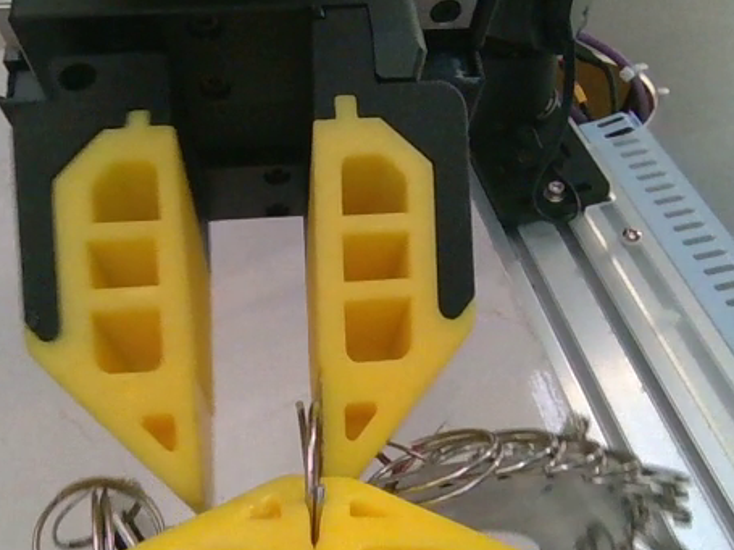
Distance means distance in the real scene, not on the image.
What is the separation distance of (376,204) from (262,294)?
273 millimetres

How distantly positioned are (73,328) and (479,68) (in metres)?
0.098

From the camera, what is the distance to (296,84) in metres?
0.124

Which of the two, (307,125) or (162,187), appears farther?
(307,125)

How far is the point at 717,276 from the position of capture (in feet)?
1.188

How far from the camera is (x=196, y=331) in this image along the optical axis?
10.6cm

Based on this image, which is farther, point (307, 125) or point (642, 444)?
point (642, 444)

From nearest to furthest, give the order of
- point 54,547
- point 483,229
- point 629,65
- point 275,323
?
point 54,547 → point 275,323 → point 483,229 → point 629,65

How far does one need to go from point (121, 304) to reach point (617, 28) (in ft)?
1.693

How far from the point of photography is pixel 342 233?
0.336 feet

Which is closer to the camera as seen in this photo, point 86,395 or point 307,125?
point 86,395

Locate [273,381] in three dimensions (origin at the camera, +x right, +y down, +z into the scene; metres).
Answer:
(-0.051, 0.058, 0.341)

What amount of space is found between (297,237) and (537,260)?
145 mm

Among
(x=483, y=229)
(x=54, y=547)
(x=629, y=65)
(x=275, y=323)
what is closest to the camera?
(x=54, y=547)

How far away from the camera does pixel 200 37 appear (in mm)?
111

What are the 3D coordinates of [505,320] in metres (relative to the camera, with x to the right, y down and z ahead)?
(0.075, 0.025, 0.355)

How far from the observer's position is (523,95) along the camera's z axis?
393mm

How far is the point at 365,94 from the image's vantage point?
10.7 centimetres

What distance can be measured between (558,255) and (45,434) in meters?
0.306

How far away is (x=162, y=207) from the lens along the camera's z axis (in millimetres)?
101

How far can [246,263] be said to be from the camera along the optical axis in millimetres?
392

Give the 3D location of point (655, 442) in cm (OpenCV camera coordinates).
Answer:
(13.5, 7.9, 31.0)

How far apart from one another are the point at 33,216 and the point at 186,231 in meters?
0.025
